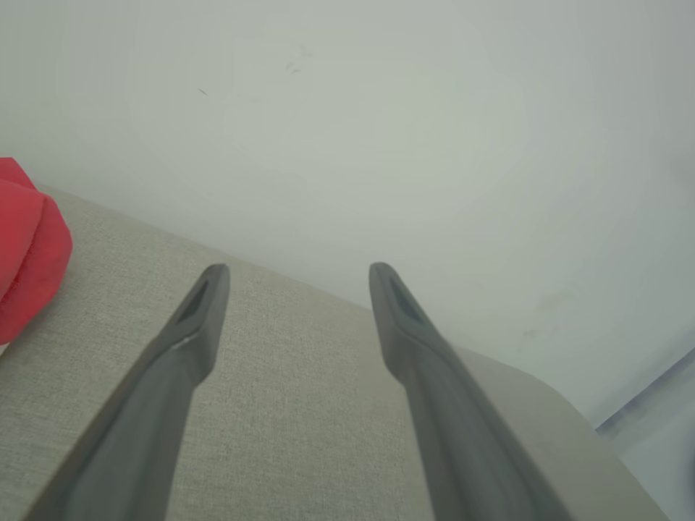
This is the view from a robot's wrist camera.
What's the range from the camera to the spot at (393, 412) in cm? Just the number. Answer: 36.3
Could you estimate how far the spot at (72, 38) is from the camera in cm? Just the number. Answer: 43.8
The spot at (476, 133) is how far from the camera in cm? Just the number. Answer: 62.6
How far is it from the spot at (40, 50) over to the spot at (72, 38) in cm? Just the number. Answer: 5.0
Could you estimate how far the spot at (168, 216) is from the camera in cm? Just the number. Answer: 57.9
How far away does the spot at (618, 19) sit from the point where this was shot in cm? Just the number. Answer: 58.6
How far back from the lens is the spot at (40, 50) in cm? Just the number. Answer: 43.5
